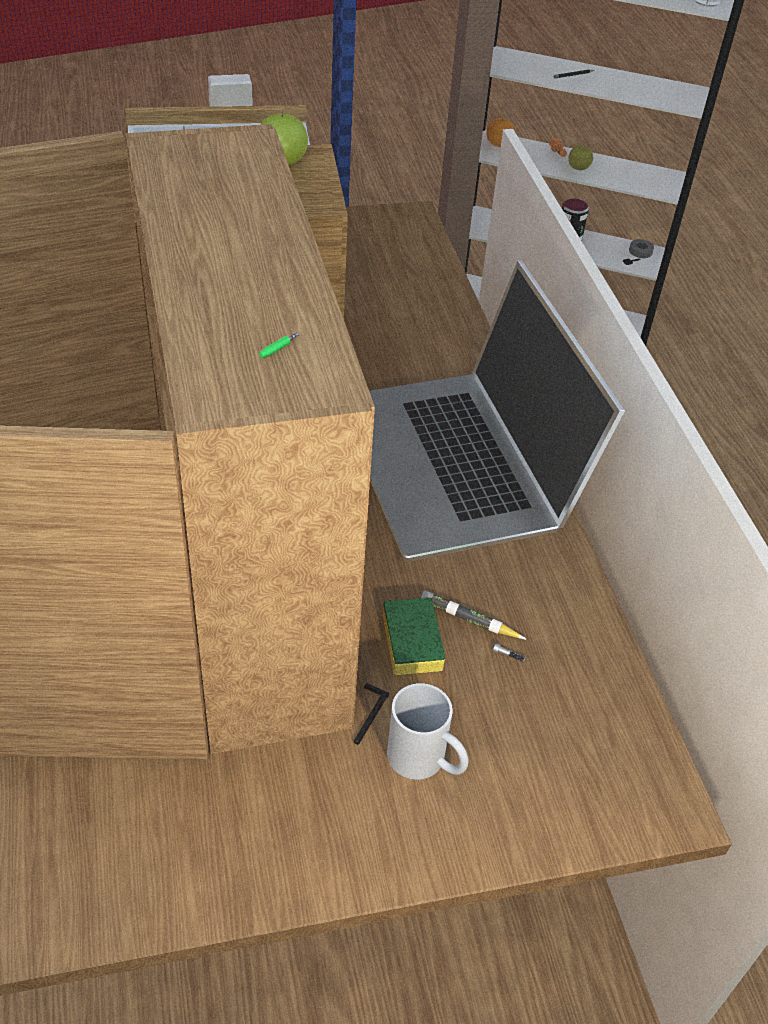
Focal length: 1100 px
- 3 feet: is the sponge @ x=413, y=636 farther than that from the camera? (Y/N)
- Y
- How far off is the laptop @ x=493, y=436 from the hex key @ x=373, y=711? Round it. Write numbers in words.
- two feet
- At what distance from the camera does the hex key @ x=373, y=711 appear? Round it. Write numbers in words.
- four feet
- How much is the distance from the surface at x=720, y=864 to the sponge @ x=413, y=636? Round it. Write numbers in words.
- two feet
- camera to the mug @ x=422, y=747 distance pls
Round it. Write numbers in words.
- four feet
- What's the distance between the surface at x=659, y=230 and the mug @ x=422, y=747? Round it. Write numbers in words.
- nine feet
